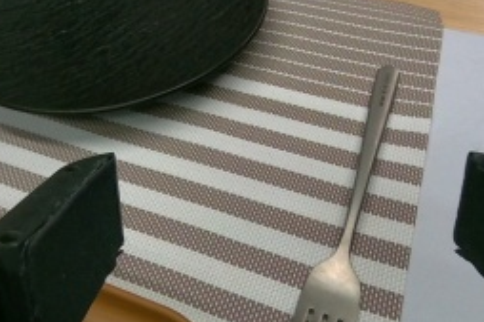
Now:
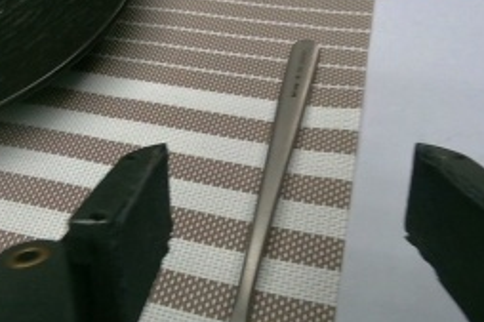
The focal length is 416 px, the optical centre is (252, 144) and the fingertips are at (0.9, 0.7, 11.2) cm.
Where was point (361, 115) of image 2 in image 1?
[430, 124]
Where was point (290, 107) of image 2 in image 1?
[378, 113]
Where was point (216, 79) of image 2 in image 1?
[320, 87]
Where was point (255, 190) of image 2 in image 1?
[353, 167]
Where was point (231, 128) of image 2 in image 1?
[333, 123]
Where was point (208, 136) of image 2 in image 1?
[316, 127]
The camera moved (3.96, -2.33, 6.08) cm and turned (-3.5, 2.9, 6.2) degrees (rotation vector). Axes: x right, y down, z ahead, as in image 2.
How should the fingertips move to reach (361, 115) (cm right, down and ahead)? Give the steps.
Match in image 1: (430, 124)
Lens distortion: small
Without the rotation = (430, 124) rotated by (3.5, -2.9, -6.2) degrees = (402, 81)
Disparity in x = 402 - 361 = 41 px
Pixels from centre = 402 - 252 = 150 px
Depth = (focal length * move right - pixels from centre * move ahead) / disparity = (416 * 3.96 - 150 * 6.08) / 41 = (1647.36 - 912) / 41 = 735.36 / 41 = 17.9 cm
Right of the camera = (x - centre x) * depth / focal length = (361 - 252) * 17.9 / 416 = 4.7 cm
Down from the camera = (y - centre y) * depth / focal length = (115 - 144) * 17.9 / 416 = -1.2 cm
Offset = (right, down, depth) - fingertips = (4.7, -1.2, 17.9) - (0.9, 0.7, 11.2) = (3.8, -1.9, 6.7) cm
Between the fingers? no
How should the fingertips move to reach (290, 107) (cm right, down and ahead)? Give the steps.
Match in image 1: (378, 113)
Lens distortion: small
Without the rotation = (378, 113) rotated by (3.5, -2.9, -6.2) degrees = (351, 76)
Disparity in x = 351 - 290 = 61 px
Pixels from centre = 351 - 252 = 99 px
Depth = (focal length * move right - pixels from centre * move ahead) / disparity = (416 * 3.96 - 99 * 6.08) / 61 = (1647.36 - 601.92) / 61 = 1045.44 / 61 = 17.1 cm
Right of the camera = (x - centre x) * depth / focal length = (290 - 252) * 17.1 / 416 = 1.6 cm
Down from the camera = (y - centre y) * depth / focal length = (107 - 144) * 17.1 / 416 = -1.5 cm
Offset = (right, down, depth) - fingertips = (1.6, -1.5, 17.1) - (0.9, 0.7, 11.2) = (0.7, -2.2, 5.9) cm
Between the fingers? no
